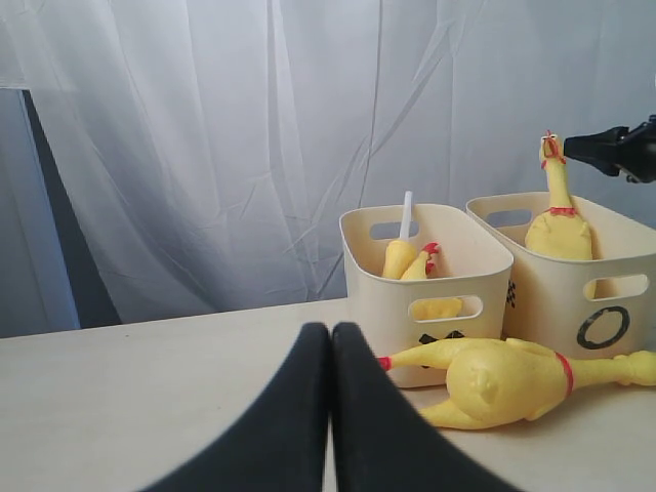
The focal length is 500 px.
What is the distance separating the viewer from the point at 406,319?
53.4cm

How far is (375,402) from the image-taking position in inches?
3.21

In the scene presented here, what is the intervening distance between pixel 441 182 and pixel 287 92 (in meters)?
0.314

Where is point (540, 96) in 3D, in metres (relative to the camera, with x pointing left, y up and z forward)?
(-0.366, 0.217, 0.874)

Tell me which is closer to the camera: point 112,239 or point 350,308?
point 350,308

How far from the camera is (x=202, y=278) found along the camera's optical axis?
988 mm

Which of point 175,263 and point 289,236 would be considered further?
point 175,263

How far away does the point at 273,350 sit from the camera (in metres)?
0.666

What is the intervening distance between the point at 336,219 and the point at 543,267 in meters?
0.406

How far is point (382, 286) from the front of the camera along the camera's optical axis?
527 mm

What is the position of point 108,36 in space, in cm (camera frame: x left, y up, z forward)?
(33.5, 28.5, 78.0)

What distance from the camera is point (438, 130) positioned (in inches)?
33.98

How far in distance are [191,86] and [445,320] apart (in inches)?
20.93

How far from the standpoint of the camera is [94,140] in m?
0.870

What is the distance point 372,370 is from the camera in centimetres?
9.2

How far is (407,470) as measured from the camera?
2.46 inches

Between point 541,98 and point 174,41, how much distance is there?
613mm

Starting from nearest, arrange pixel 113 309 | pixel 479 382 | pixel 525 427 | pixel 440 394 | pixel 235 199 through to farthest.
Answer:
1. pixel 479 382
2. pixel 525 427
3. pixel 440 394
4. pixel 235 199
5. pixel 113 309

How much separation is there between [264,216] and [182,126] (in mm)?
203

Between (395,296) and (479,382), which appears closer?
(479,382)

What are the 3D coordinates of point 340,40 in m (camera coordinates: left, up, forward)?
(-0.021, 0.282, 0.783)

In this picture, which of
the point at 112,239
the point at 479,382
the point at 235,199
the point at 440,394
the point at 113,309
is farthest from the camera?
the point at 113,309

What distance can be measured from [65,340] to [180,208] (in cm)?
28.8
